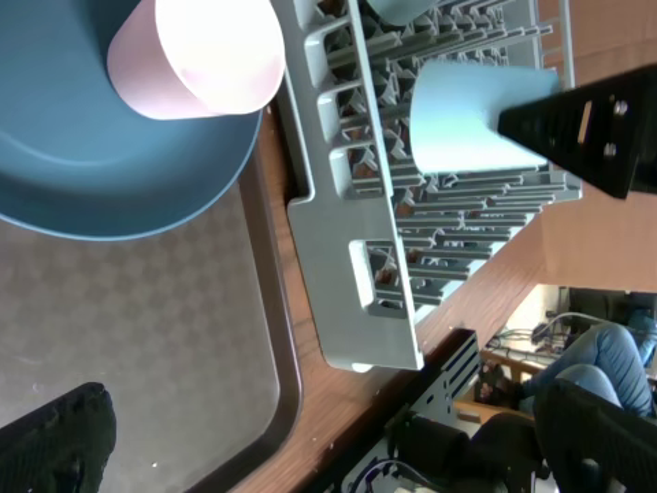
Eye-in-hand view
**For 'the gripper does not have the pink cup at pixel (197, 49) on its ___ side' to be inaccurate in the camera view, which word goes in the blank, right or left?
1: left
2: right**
1

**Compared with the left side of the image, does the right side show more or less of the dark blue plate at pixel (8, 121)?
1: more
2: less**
2

